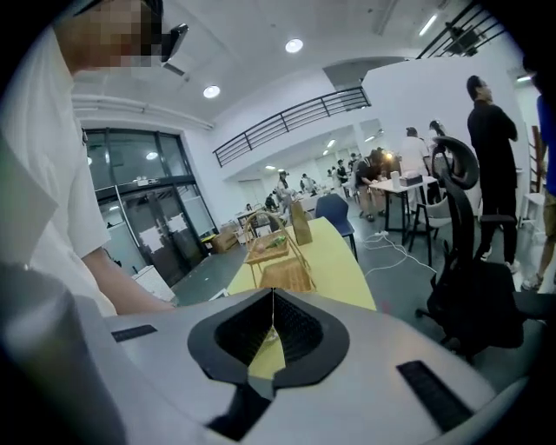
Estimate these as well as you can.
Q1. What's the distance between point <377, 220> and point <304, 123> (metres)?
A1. Roughly 3.79 m

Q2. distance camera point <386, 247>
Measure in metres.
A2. Roughly 1.44 m

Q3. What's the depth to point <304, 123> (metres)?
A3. Roughly 3.74 m

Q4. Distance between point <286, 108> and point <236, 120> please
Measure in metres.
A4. Roughly 1.93 m

